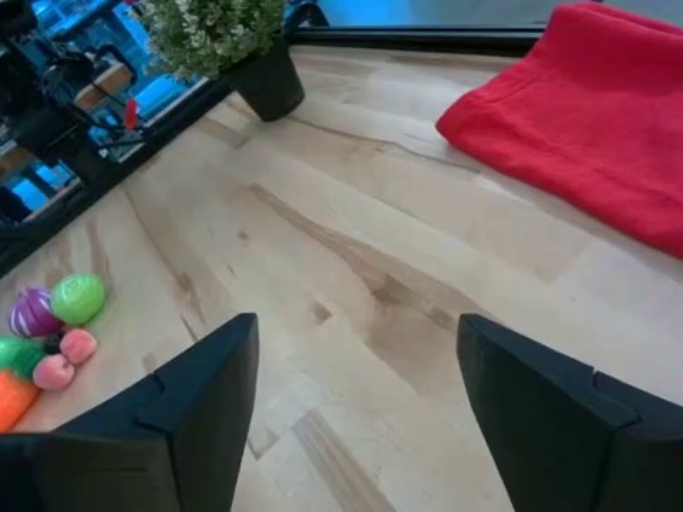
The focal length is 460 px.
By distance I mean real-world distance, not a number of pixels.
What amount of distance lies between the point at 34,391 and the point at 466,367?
0.42 m

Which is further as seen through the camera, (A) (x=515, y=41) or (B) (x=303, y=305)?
(A) (x=515, y=41)

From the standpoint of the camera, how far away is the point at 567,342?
0.709ft

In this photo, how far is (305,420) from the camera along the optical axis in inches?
9.91

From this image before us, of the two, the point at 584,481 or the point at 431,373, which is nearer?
the point at 584,481

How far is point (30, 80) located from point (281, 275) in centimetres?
49.2

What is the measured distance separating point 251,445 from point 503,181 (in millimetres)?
224

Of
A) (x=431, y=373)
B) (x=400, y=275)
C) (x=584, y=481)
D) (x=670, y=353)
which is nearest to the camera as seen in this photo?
(x=584, y=481)

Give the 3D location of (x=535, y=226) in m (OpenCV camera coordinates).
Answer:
(0.111, -0.017, 0.269)

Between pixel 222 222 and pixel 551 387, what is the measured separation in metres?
0.41

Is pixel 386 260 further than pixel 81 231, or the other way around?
pixel 81 231

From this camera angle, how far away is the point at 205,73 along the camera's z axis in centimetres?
46.7

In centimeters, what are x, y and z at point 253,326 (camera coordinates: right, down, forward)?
(-1.9, 1.5, 10.1)

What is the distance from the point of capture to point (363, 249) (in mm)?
325

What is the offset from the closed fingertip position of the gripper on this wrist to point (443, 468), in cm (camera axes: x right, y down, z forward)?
(3.7, 7.4, 9.3)

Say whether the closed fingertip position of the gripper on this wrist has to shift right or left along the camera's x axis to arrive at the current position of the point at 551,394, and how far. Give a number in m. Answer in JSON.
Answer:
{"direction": "right", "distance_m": 0.026}

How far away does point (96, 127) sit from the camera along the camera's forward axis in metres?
0.68

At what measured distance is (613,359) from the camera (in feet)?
0.66

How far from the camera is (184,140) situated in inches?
26.58

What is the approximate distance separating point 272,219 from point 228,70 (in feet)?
0.64

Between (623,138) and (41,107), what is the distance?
0.65 metres

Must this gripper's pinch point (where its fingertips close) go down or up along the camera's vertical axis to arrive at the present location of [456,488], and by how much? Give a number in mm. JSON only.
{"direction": "down", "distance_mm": 79}

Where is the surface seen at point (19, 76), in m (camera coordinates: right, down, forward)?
(-0.407, -0.227, 0.567)

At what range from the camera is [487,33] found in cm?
42.1

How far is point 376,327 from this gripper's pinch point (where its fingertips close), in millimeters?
166

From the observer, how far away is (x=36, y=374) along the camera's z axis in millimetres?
370

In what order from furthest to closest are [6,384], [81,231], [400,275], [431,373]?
1. [81,231]
2. [6,384]
3. [400,275]
4. [431,373]
